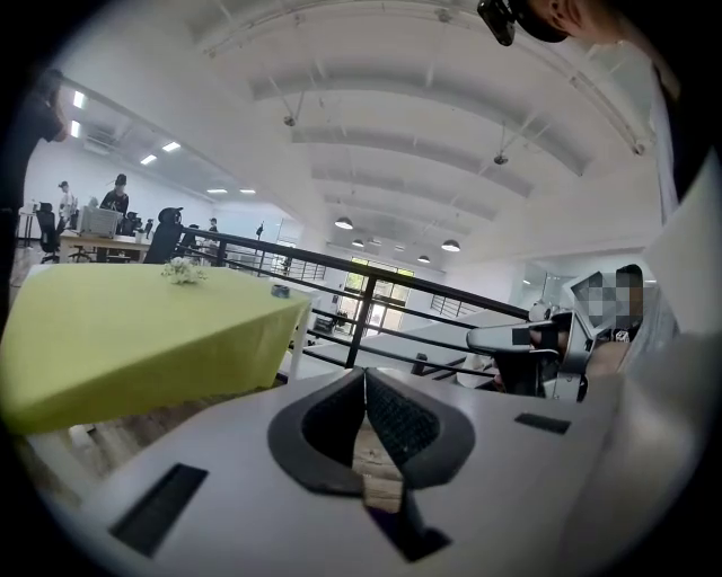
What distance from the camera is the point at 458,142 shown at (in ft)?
7.633

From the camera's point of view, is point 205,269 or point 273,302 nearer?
point 273,302

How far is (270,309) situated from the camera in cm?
55.6

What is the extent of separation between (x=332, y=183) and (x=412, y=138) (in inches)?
112.81

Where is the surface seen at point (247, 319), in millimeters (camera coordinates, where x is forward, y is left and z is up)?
(417, 314, -89)

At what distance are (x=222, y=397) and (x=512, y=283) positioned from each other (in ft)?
17.303

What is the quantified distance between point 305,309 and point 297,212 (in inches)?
188.54

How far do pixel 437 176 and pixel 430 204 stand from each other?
3.735 feet

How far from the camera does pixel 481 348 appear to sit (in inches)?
6.30

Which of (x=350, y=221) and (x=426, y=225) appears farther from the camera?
(x=426, y=225)

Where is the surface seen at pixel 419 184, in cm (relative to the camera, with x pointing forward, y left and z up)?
(390.4, -148.9, 267.5)

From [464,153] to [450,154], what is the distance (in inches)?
10.78

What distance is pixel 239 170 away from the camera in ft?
7.756

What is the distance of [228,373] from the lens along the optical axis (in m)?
0.361

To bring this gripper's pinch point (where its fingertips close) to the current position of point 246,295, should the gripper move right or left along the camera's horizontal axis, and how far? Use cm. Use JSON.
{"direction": "left", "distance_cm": 47.2}

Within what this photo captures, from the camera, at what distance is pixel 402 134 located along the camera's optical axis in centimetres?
260.1

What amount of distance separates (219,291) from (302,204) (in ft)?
16.806

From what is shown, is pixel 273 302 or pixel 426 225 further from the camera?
pixel 426 225

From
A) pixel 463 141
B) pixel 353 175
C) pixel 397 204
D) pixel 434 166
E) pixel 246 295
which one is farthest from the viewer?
pixel 397 204

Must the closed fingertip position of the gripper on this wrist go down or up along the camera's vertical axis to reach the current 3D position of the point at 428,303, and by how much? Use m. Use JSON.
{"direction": "down", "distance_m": 0.716}

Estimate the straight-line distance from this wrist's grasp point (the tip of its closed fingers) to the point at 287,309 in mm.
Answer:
616

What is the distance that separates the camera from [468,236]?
17.886 feet

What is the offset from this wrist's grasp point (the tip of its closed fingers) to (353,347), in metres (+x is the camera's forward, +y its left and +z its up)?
(1.080, 0.065, -0.384)

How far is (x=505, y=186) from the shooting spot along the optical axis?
9.013 ft

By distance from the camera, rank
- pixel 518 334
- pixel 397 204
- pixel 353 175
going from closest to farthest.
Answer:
pixel 518 334, pixel 353 175, pixel 397 204

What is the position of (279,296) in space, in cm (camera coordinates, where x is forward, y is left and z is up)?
(73.3, 37.5, -4.4)

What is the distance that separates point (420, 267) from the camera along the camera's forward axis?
7311 millimetres
